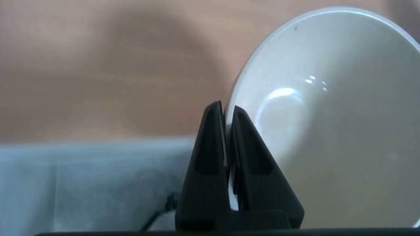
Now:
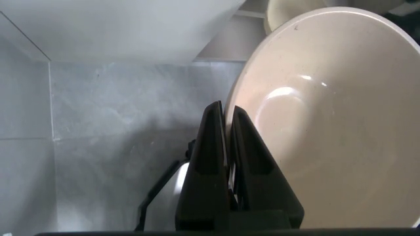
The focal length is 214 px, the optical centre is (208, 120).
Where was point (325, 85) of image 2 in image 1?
moved
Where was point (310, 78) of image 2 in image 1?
moved
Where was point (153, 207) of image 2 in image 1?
out of view
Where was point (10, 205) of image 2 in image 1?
out of view
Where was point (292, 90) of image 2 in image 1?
moved
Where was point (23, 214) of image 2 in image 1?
out of view
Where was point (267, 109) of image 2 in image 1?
moved
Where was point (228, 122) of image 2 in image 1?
on the gripper
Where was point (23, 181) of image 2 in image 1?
out of view
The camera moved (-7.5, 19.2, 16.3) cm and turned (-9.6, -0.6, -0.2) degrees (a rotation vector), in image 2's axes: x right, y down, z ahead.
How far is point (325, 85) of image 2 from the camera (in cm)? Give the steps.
Same point in image 1: it moved, so can't triangulate
Estimated depth ≈ 16.0 cm
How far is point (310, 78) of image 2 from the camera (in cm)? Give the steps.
Same point in image 1: it moved, so can't triangulate
Estimated depth ≈ 15.8 cm
